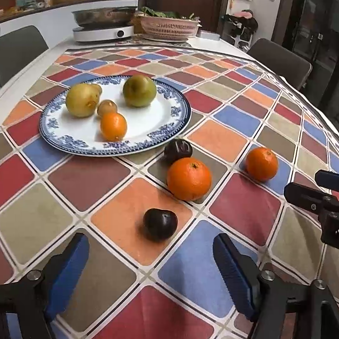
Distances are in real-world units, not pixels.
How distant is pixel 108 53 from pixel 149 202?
52.0 centimetres

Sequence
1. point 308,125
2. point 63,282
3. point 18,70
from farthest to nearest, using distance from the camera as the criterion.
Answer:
point 18,70 > point 308,125 > point 63,282

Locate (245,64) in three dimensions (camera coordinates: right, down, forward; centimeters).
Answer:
(27.6, -37.4, 59.7)

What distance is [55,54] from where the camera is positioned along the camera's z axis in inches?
20.38

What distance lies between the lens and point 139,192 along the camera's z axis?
186 millimetres

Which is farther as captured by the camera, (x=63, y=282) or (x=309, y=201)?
(x=309, y=201)

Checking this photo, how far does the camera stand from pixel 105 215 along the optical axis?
0.539 ft

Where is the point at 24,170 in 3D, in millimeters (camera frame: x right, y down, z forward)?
(-166, -2, 184)

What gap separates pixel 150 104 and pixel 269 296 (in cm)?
28.1

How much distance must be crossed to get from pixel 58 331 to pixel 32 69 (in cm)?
61.0

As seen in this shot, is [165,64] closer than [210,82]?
No

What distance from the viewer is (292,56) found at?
23.68 inches

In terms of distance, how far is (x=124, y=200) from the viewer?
0.178 meters

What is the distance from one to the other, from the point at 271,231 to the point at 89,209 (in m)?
0.178

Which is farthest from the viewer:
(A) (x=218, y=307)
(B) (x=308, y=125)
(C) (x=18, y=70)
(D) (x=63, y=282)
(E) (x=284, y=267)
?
(C) (x=18, y=70)

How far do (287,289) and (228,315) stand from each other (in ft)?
0.267

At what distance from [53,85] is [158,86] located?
22.6cm

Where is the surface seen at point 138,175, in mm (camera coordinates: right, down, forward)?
(-31, 6, 199)

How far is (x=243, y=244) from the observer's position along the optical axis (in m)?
0.162

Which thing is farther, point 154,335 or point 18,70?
point 18,70

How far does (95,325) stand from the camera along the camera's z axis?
0.101 meters

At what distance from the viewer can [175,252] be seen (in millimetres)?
151

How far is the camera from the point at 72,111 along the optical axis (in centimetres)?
23.2
